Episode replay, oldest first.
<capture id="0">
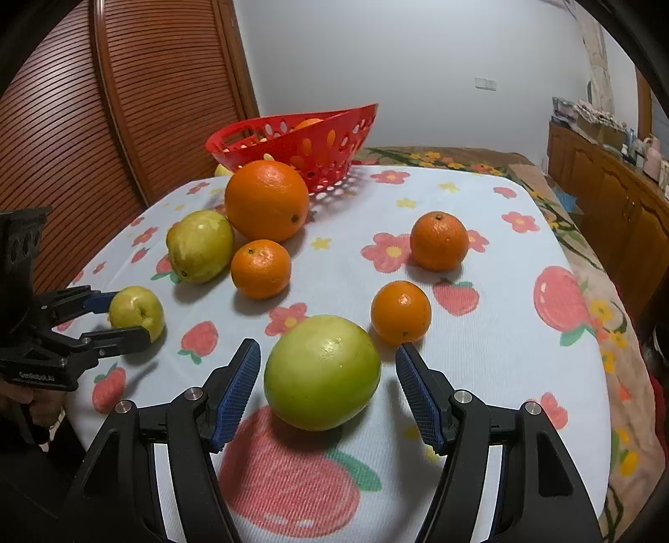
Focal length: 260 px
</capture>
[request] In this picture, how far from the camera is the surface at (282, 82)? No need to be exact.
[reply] 176 centimeters
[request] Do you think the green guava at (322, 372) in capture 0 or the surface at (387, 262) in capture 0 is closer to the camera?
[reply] The green guava at (322, 372) in capture 0
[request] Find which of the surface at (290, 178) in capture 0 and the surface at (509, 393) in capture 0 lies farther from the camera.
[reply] The surface at (290, 178) in capture 0
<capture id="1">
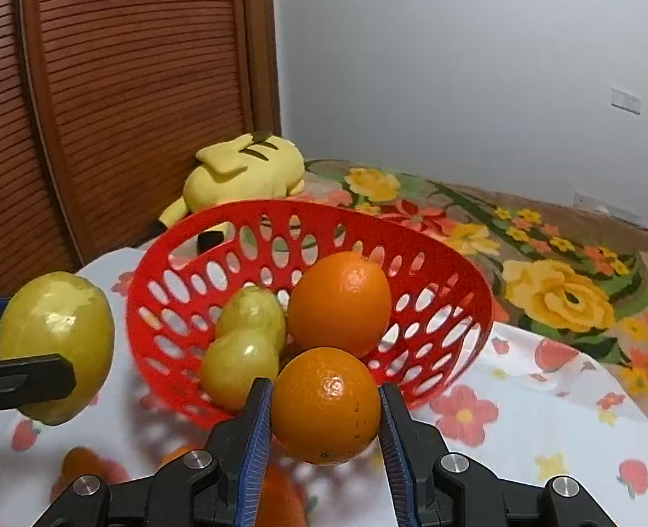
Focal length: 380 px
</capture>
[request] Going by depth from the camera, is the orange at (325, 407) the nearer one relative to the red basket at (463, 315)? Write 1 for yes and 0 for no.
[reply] 1
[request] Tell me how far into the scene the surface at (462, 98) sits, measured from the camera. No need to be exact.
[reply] 174 centimeters
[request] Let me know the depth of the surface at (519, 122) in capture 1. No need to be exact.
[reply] 167 centimeters
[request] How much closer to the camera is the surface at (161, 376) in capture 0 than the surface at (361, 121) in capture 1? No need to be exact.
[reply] 193 centimeters
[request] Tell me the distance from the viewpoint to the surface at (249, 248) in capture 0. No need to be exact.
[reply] 18 centimeters
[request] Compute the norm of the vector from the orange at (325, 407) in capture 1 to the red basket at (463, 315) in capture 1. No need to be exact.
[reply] 17 centimeters
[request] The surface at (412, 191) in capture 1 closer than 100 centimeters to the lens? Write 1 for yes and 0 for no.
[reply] 0
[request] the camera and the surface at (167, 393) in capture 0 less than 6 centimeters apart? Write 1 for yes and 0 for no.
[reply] 0
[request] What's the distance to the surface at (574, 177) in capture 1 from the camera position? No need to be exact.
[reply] 165 centimeters
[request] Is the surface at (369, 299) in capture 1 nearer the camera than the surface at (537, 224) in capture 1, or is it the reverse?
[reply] The surface at (369, 299) in capture 1
